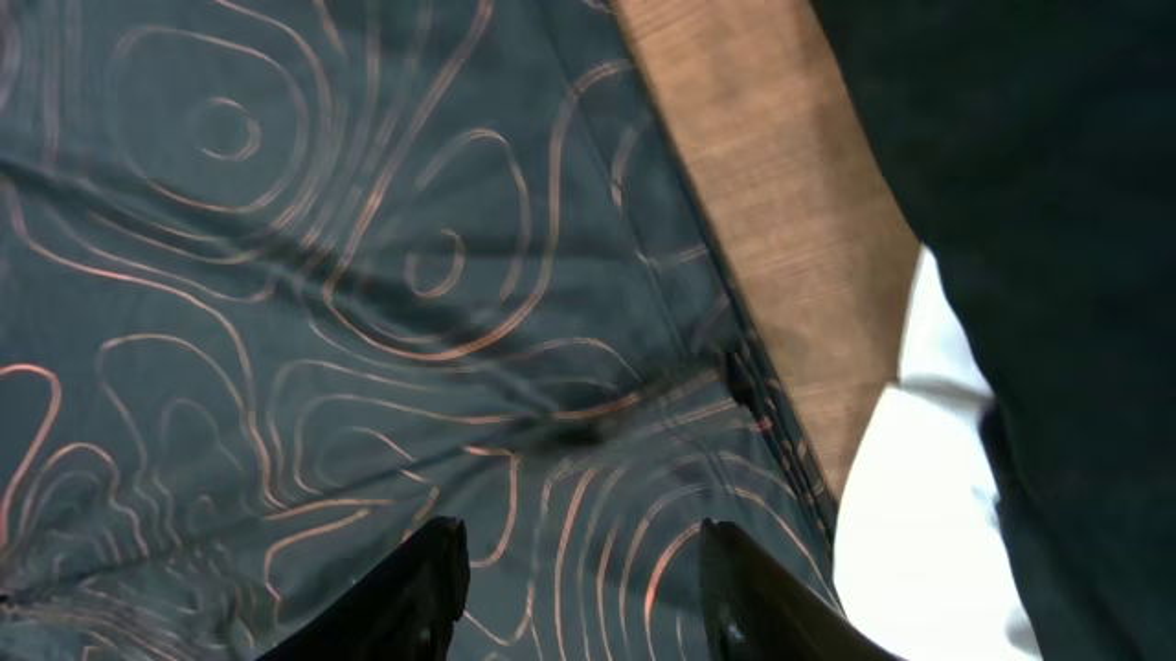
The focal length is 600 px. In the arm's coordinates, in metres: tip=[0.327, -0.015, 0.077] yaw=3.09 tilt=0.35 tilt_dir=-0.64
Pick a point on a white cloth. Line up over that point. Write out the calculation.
White cloth: pixel (921, 560)
Where the gripper would land: (671, 381)
Gap right in the picture ≈ 0.070 m
Gap up in the picture ≈ -0.040 m
Picture right, in the arm's axes = (cos(yaw), sin(yaw)) = (cos(3.09), sin(3.09)) = (-0.999, 0.052)
Picture up, in the arm's axes = (-sin(yaw), cos(yaw)) = (-0.052, -0.999)
Move = gap right * picture right + gap up * picture up = 0.070 * (-0.999, 0.052) + (-0.040) * (-0.052, -0.999) = (-0.068, 0.044) m
Target = tip + move = (0.327, -0.015) + (-0.068, 0.044) = (0.259, 0.029) m
Distance to move = sqrt((-0.068)^2 + 0.044^2) = 0.081 m
Lined up already (within 0.02 m)? 0.081 >= 0.02, so no
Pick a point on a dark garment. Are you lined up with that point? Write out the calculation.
Dark garment: pixel (1015, 92)
Where the gripper would land: (671, 381)
Gap right in the picture ≈ 0.071 m
Gap up in the picture ≈ 0.076 m
Picture right, in the arm's axes = (cos(yaw), sin(yaw)) = (cos(3.09), sin(3.09)) = (-0.999, 0.052)
Picture up, in the arm's axes = (-sin(yaw), cos(yaw)) = (-0.052, -0.999)
Move = gap right * picture right + gap up * picture up = 0.071 * (-0.999, 0.052) + 0.076 * (-0.052, -0.999) = (-0.075, -0.072) m
Target = tip + move = (0.327, -0.015) + (-0.075, -0.072) = (0.252, -0.087) m
Distance to move = sqrt((-0.075)^2 + (-0.072)^2) = 0.104 m
Lined up (within 0.02 m)? 0.104 >= 0.02, so no
